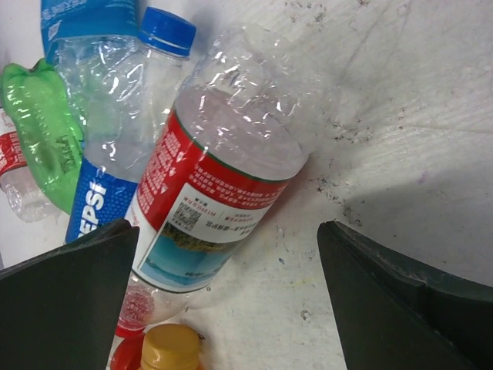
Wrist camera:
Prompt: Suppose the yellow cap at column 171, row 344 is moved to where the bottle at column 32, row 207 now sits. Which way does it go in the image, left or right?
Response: left

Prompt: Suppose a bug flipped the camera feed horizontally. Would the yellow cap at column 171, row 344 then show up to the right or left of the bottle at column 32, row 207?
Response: left

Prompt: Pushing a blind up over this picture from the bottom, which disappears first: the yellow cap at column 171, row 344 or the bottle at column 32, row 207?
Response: the yellow cap

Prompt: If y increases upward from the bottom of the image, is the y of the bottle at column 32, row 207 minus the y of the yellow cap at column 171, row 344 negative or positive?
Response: positive

